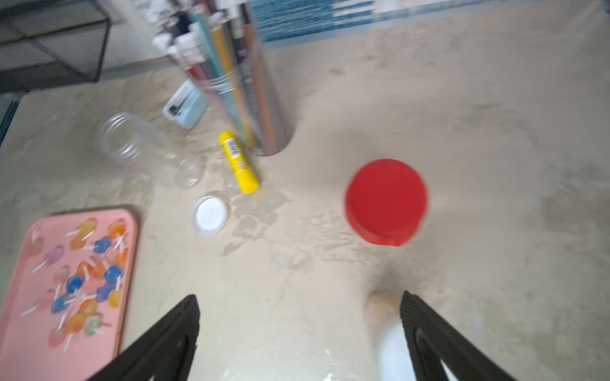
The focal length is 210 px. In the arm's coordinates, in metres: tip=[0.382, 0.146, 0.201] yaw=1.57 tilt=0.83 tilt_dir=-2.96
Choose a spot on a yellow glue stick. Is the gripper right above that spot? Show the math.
Yellow glue stick: at (246, 179)
Where the gripper would land: (331, 286)
Error right in the picture: about -0.113 m
Error up in the picture: about 0.132 m
Picture right, in the arm's axes = (cos(yaw), sin(yaw)) = (cos(1.57), sin(1.57)) = (0.001, 1.000)
Picture up, in the arm's axes = (-sin(yaw), cos(yaw)) = (-1.000, 0.001)
Move = error right * picture right + error up * picture up = -0.113 * (0.001, 1.000) + 0.132 * (-1.000, 0.001) = (-0.132, -0.113) m
New position = tip + move = (0.382, 0.146) + (-0.132, -0.113) = (0.250, 0.033) m
Length of the move = sqrt((-0.132)^2 + (-0.113)^2) = 0.174 m
Lined up (within 0.02 m)? 0.174 >= 0.02, so no
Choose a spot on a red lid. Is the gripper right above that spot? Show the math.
Red lid: at (386, 197)
Where the gripper would land: (331, 286)
Error right in the picture: about 0.058 m
Error up in the picture: about 0.073 m
Picture right, in the arm's axes = (cos(yaw), sin(yaw)) = (cos(1.57), sin(1.57)) = (0.001, 1.000)
Picture up, in the arm's axes = (-sin(yaw), cos(yaw)) = (-1.000, 0.001)
Move = error right * picture right + error up * picture up = 0.058 * (0.001, 1.000) + 0.073 * (-1.000, 0.001) = (-0.073, 0.058) m
New position = tip + move = (0.382, 0.146) + (-0.073, 0.058) = (0.309, 0.204) m
Length of the move = sqrt((-0.073)^2 + 0.058^2) = 0.093 m
Lined up (within 0.02 m)? 0.093 >= 0.02, so no
